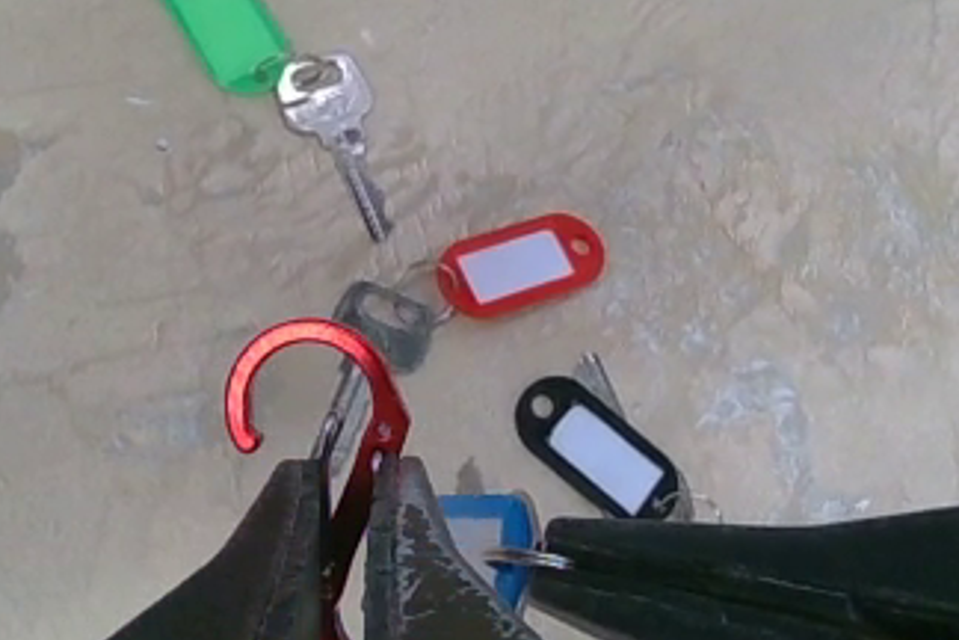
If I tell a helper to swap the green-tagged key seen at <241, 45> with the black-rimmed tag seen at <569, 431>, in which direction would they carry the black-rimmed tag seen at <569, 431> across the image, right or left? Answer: left
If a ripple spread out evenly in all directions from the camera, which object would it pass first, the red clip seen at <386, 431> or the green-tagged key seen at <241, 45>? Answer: the red clip
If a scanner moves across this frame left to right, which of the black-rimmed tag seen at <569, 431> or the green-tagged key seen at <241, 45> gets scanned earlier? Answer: the green-tagged key
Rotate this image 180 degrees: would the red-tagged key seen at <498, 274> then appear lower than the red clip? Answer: yes
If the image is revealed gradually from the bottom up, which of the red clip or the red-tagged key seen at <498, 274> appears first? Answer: the red clip
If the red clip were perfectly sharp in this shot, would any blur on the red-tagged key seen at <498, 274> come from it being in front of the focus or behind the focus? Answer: behind the focus
